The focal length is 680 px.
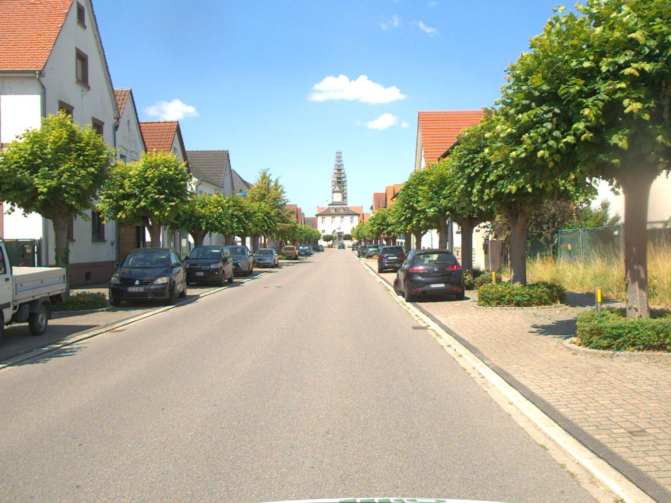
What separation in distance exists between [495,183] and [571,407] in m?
10.5

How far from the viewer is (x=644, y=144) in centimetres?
905

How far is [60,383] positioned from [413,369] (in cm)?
429

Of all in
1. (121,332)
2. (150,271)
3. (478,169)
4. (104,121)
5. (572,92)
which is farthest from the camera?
(104,121)

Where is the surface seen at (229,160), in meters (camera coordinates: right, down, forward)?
(-9.54, -7.82, 61.30)

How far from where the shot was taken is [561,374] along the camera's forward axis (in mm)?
8053

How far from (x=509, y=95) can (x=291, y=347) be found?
4.92 metres

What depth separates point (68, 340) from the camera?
12.2 m

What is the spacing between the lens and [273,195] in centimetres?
6225

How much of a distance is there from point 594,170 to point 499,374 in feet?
11.0

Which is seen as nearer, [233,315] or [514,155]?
[514,155]

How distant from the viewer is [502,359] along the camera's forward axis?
30.3 feet

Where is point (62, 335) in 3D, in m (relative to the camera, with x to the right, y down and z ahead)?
(-5.13, 1.51, 12.92)

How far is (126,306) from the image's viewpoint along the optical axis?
1945 cm

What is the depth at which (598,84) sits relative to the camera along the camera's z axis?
357 inches

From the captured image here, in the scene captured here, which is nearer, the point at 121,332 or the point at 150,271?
the point at 121,332

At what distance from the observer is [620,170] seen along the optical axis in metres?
9.57

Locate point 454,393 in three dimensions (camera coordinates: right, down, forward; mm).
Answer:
(1295, 1476, 7336)

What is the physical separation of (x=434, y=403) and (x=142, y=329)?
8.68 meters

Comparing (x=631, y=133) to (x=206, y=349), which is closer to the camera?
(x=631, y=133)

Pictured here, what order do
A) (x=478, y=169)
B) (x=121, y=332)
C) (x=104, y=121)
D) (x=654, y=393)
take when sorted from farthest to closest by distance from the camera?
(x=104, y=121) → (x=478, y=169) → (x=121, y=332) → (x=654, y=393)

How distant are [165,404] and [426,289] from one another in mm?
13031

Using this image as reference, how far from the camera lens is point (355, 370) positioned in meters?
8.57
